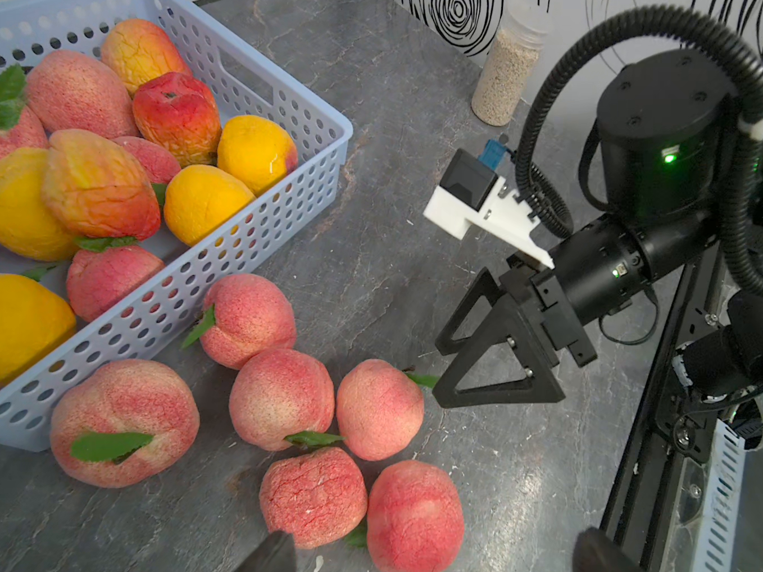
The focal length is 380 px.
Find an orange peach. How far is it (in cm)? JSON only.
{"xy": [98, 191], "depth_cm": 24.5}
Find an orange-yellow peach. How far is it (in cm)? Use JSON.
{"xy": [139, 53], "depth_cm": 34.0}
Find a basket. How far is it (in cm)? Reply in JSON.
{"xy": [41, 22], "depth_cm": 31.5}
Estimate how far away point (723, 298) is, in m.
0.534
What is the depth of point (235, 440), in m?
0.291
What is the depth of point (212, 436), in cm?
28.7
